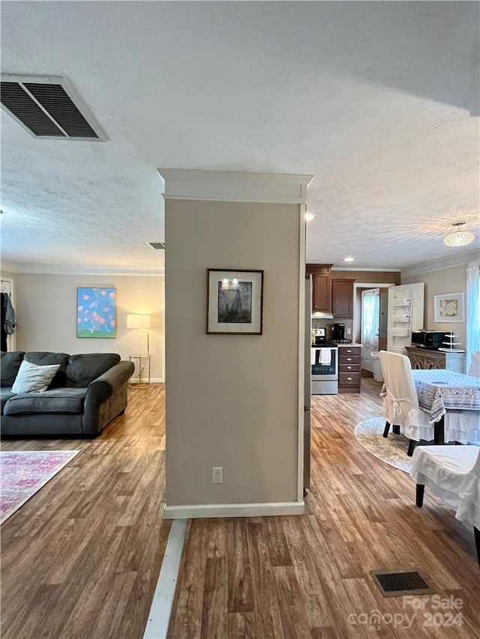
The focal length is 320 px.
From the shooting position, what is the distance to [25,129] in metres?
1.74

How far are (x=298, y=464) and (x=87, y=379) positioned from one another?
3.37 m

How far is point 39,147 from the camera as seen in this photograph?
1938 mm

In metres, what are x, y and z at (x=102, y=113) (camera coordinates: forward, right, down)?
(1.59, -0.69, -1.04)

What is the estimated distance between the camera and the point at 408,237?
13.4ft

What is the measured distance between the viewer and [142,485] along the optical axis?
2818mm

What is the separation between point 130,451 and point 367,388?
5.10 metres

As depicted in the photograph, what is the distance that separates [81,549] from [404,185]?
11.3 ft

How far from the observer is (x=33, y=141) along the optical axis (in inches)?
73.3

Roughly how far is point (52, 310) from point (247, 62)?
6824 mm

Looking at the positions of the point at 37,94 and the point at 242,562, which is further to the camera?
the point at 242,562

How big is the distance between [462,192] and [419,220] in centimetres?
78

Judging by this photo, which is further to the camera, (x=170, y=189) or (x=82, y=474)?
(x=82, y=474)

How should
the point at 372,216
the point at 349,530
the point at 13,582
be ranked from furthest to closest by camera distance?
the point at 372,216 → the point at 349,530 → the point at 13,582

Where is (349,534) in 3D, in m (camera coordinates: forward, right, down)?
(2.19, 0.76, 1.49)

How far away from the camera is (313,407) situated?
5.27 m

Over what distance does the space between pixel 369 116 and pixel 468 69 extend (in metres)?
0.42

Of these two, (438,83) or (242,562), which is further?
(242,562)

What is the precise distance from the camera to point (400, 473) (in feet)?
10.0

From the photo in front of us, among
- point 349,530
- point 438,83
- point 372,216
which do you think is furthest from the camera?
point 372,216

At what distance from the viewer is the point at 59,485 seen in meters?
2.81

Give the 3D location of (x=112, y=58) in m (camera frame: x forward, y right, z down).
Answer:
(1.25, -0.50, -1.04)

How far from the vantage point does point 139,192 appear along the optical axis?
8.63 ft
